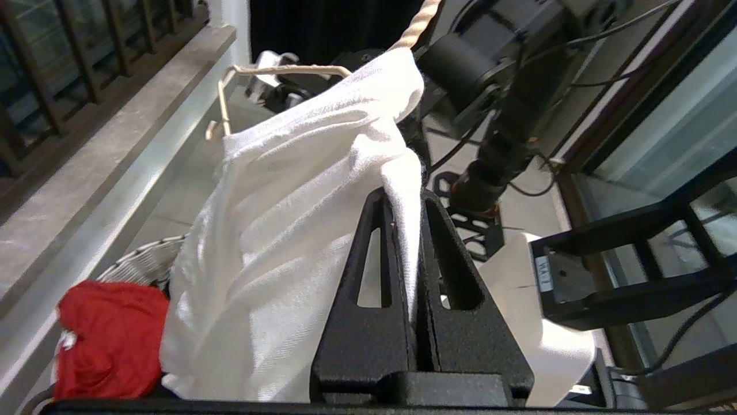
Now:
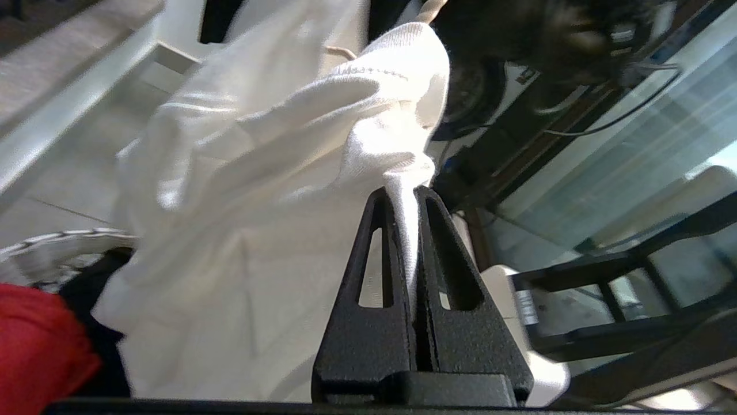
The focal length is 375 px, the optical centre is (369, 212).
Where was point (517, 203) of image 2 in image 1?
[620, 161]
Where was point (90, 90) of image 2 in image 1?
[187, 121]
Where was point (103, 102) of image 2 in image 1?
[199, 130]
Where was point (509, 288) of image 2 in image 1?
[529, 255]
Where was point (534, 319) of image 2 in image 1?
[550, 286]
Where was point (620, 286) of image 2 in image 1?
[659, 241]
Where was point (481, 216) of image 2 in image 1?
[576, 181]
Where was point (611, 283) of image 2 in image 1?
[650, 240]
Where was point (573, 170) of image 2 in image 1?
[690, 112]
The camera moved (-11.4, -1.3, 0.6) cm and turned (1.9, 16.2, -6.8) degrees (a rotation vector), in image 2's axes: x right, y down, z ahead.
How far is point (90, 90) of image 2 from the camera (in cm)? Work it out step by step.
Match in image 1: (187, 121)
Lens distortion: small
With the camera's turn undone = (187, 121) rotated by (-1.9, -16.2, 6.8) degrees = (49, 85)
Disparity in x = 49 − 90 = -41 px
Pixels from centre = 49 − 369 = -320 px
Depth = (focal length × move right − pixels from centre × move ahead) ÷ disparity = (375 × (-11.4) − (-320) × 0.6) ÷ (-41) = (-4275 − (-192)) ÷ (-41) = -4083 ÷ (-41) = 99.6 cm
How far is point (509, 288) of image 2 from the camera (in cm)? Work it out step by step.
Match in image 1: (529, 255)
Lens distortion: small
With the camera's turn undone = (529, 255) rotated by (-1.9, -16.2, 6.8) degrees = (409, 276)
Disparity in x = 409 − 509 = -100 px
Pixels from centre = 409 − 369 = 40 px
Depth = (focal length × move right − pixels from centre × move ahead) ÷ disparity = (375 × (-11.4) − 40 × 0.6) ÷ (-100) = (-4275 − 24) ÷ (-100) = -4299 ÷ (-100) = 43.0 cm
